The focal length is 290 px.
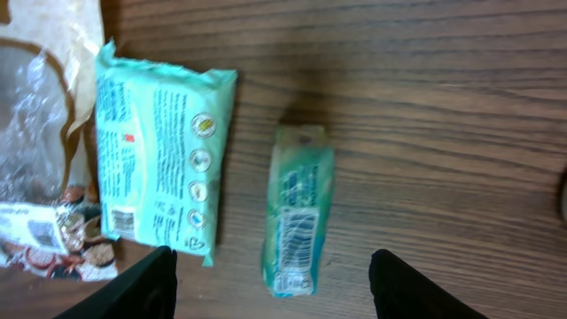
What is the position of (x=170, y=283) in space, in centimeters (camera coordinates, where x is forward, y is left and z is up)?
(8.4, 3.3, -3.7)

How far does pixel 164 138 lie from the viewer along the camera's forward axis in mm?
153

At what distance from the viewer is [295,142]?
12.3cm

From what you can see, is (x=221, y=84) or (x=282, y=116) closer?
(x=221, y=84)

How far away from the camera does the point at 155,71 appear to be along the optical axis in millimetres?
145

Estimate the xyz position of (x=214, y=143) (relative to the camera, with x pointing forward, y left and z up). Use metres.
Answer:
(0.153, 0.035, 0.008)

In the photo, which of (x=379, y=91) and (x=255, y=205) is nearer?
(x=379, y=91)

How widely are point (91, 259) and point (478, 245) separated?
251mm

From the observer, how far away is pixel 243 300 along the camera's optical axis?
0.210m

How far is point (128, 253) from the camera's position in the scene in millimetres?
214

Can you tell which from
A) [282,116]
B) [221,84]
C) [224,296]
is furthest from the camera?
[224,296]

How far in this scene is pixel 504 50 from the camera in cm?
14.0

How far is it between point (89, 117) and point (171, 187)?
2.63 inches

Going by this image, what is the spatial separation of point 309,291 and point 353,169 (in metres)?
0.072

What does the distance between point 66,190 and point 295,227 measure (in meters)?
0.145

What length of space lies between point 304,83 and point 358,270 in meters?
0.125

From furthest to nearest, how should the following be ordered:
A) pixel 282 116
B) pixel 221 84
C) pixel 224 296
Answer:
1. pixel 224 296
2. pixel 282 116
3. pixel 221 84

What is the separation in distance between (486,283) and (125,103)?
9.31 inches

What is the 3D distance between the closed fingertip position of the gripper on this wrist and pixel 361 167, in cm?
9.2

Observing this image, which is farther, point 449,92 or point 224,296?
point 224,296

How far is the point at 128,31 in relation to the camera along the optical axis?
0.166 m

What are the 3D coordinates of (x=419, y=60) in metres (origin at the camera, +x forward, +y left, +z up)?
(0.147, -0.071, 0.050)

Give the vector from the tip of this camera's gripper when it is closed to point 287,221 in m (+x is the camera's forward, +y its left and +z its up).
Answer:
(0.031, -0.003, 0.007)

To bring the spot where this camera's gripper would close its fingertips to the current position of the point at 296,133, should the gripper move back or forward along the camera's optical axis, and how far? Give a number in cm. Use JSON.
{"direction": "forward", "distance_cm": 4.4}

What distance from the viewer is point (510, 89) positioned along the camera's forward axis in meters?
0.144

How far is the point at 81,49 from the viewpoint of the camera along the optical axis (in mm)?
153

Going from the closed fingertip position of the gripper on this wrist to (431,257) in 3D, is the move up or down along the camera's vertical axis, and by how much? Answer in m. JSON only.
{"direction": "down", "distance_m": 0.027}
